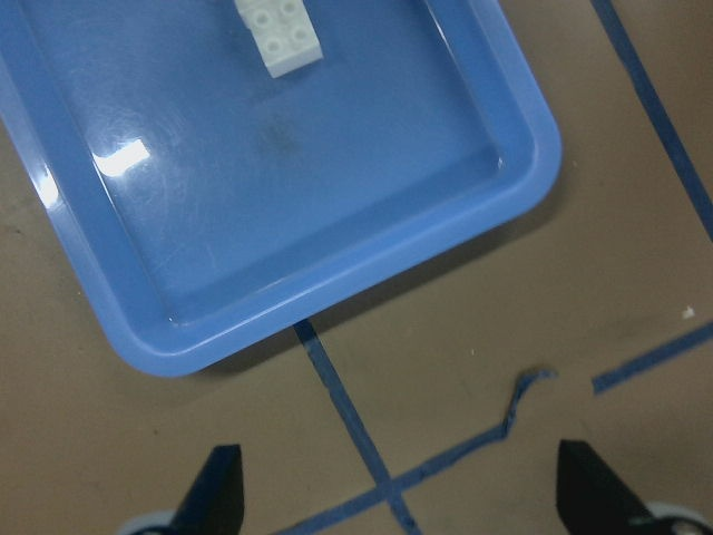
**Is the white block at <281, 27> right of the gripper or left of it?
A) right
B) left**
B

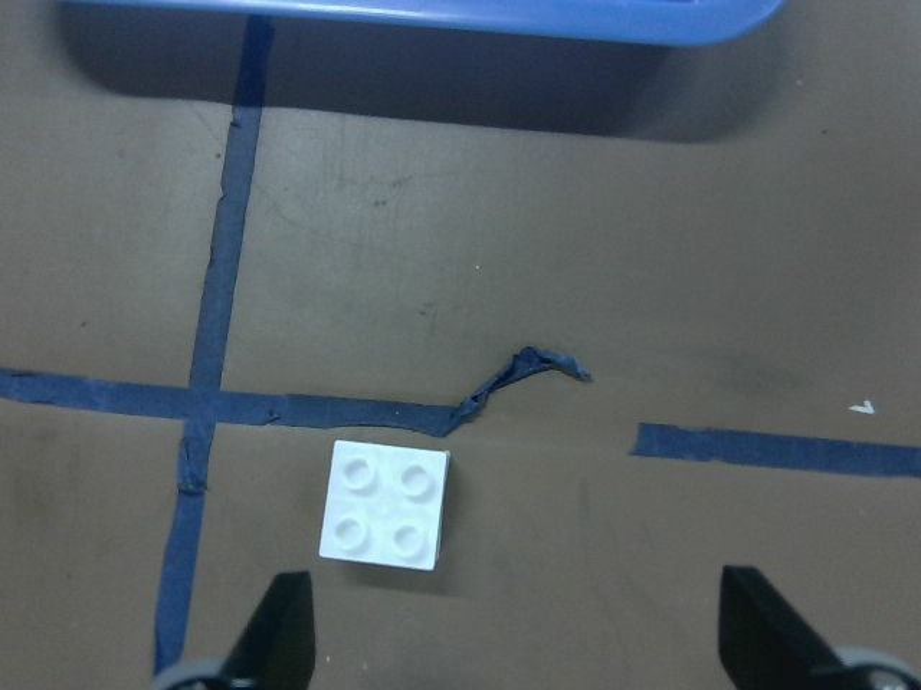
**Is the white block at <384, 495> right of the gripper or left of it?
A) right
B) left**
B

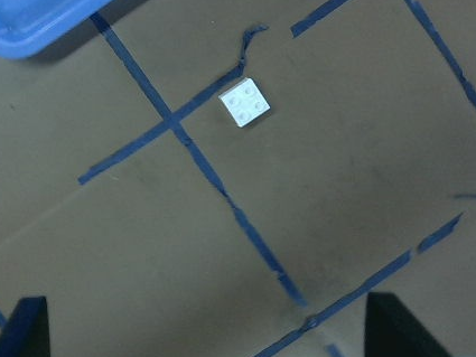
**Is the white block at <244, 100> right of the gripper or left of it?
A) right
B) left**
A

